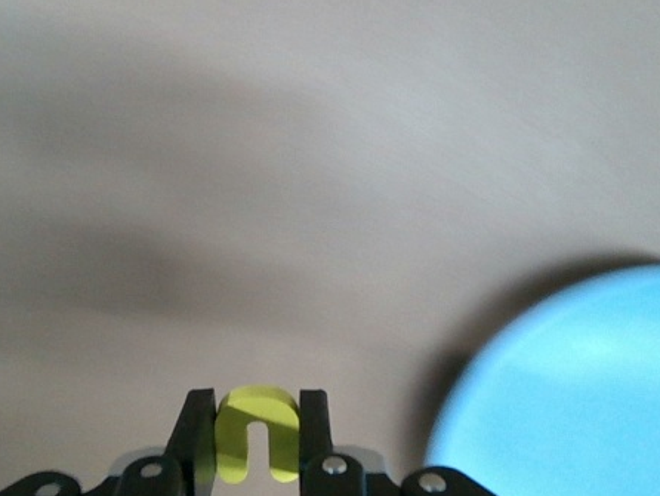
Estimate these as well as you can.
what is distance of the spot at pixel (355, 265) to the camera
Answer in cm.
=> Its depth is about 25.9 centimetres.
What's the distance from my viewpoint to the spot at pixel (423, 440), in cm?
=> Roughly 28.1 centimetres from the viewpoint.
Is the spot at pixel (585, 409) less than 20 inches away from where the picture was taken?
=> yes
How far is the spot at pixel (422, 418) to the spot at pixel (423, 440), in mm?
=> It comes to 12 millimetres.
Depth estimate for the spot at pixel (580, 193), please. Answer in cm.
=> Looks like 26.1 centimetres.
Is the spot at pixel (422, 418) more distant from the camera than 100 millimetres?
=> yes
